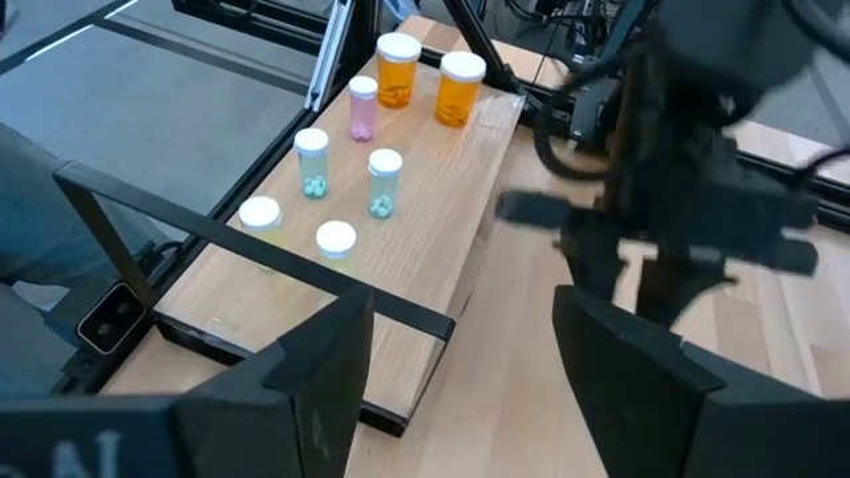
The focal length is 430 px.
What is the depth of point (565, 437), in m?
0.338
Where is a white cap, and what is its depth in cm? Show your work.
Pixel: (400, 47)
Edges: (377, 47), (421, 47)
Size in the image = 421 - 377 = 44 px
Physical size: about 4.5 cm
Depth = focal length * physical size / size in the image = 430 * 4.5 / 44 = 44.0 cm
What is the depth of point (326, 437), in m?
0.071
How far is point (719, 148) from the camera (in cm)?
22.8
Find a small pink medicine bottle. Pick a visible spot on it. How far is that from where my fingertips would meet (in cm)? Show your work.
Where the fingertips would meet: pixel (465, 310), depth: about 10.9 cm
Small pink medicine bottle: pixel (361, 85), depth: about 39.6 cm
Ahead = object depth - fingertip depth = 39.6 - 10.9 = 28.7 cm
Right of the fingertips: about -6.8 cm
Down from the fingertips: about -15.8 cm
Distance = sqrt(ahead^2 + right^2 + down^2) = sqrt(28.7^2 + (-6.8)^2 + (-15.8)^2) = 33.5 cm
